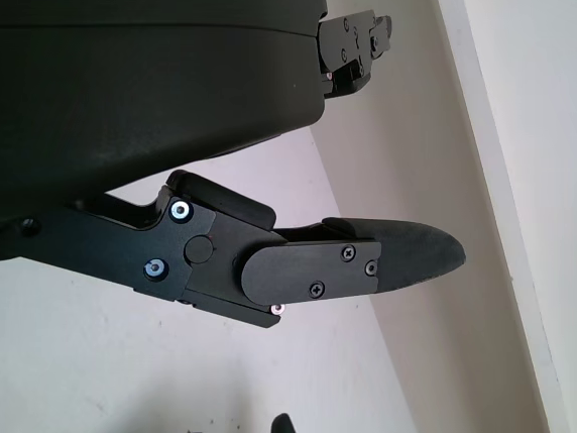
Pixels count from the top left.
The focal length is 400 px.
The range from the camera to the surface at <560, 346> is 50.4 cm.
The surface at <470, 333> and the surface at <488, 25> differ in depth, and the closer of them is the surface at <488, 25>.
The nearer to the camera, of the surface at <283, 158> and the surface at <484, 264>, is the surface at <283, 158>.
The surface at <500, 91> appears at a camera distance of 43.5 cm.
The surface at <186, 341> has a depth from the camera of 24.1 cm.
